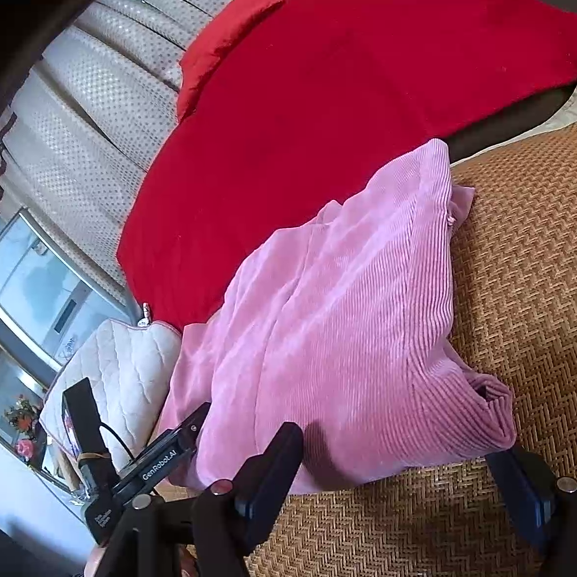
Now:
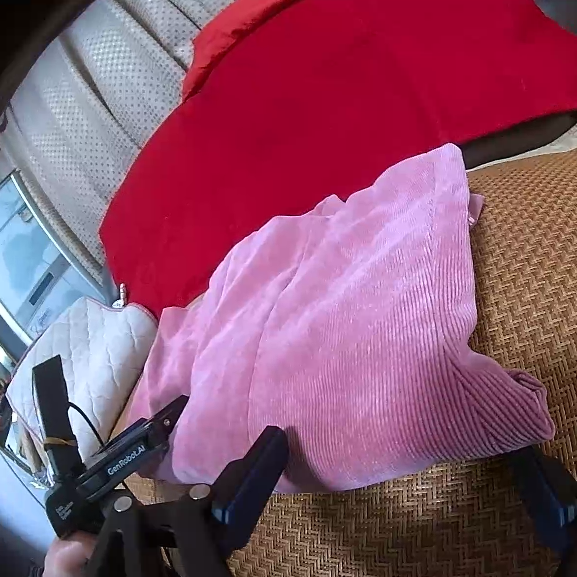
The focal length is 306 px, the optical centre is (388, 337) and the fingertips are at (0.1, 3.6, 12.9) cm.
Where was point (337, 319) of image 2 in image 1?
[326, 331]
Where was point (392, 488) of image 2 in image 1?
[385, 487]
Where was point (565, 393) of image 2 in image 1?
[550, 392]
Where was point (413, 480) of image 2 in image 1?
[404, 481]
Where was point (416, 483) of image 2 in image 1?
[407, 483]
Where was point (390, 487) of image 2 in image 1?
[384, 487]
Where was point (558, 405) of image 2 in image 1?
[542, 405]
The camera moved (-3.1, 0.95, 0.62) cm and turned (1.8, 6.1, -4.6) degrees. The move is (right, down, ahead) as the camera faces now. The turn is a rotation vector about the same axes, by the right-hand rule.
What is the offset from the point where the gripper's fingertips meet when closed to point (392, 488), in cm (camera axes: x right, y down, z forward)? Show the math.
Same point in image 1: (385, 487)
Lens distortion: noticeable, but triangulation still works here
With the camera's turn undone = (385, 487) rotated by (-1.8, -6.1, 4.6) degrees = (339, 498)
Shift in x = 339 - 392 = -53 px
Pixels from centre = 339 - 388 = -49 px
Depth = (focal length · move right - pixels from centre · move ahead) / shift = (306 · (-3.1) - (-49) · 0.62) / (-53) = (-948.6 - (-30.38)) / (-53) = -918.22 / (-53) = 17.3 cm
Right of the camera ≈ 0.2 cm
Down from the camera ≈ 9.3 cm
From the fingertips = (right, down, depth) - fingertips = (0.2, 9.3, 17.3) - (0.1, 3.6, 12.9) = (0.1, 5.7, 4.4) cm
Between the fingers? no
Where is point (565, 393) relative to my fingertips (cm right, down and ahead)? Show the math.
Same point in image 1: (550, 392)
Lens distortion: too large to triangulate
Depth ≈ 14.9 cm
Right of the camera ≈ 10.0 cm
Down from the camera ≈ 3.1 cm
From the fingertips = (right, down, depth) - fingertips = (10.0, 3.1, 14.9) - (0.1, 3.6, 12.9) = (9.9, -0.5, 2.0) cm
Between the fingers? no
